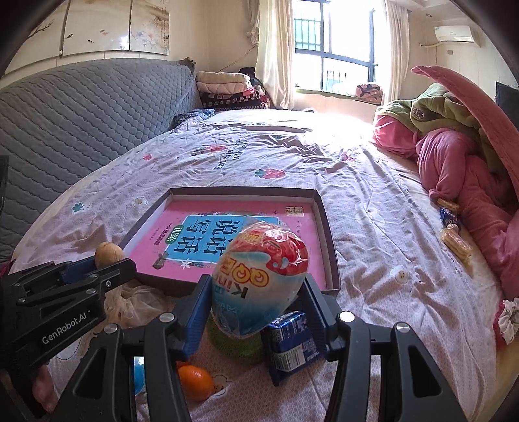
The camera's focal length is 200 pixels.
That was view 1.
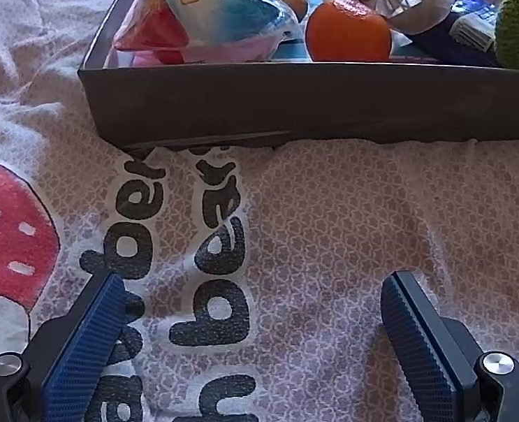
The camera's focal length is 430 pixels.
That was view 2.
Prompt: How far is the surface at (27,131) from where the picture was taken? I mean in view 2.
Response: About 16.4 centimeters.

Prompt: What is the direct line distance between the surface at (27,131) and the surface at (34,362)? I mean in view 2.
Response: About 12.2 centimeters.

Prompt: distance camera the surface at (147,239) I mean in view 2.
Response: About 13.6 centimeters.

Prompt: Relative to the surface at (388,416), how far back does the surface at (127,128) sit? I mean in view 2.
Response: About 5.5 centimeters.

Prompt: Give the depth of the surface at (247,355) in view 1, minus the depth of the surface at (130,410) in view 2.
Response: 4.7 centimeters.

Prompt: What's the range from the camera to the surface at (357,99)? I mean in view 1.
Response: About 213.3 centimeters.

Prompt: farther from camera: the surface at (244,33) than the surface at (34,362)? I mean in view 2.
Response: Yep.

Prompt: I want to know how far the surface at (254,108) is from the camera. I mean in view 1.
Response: About 167.3 centimeters.

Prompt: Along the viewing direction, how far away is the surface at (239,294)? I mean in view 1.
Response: About 9.2 centimeters.

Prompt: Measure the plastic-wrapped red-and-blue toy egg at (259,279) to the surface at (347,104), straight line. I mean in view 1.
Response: About 301.8 centimeters.

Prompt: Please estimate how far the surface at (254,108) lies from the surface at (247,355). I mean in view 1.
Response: About 197.4 centimeters.

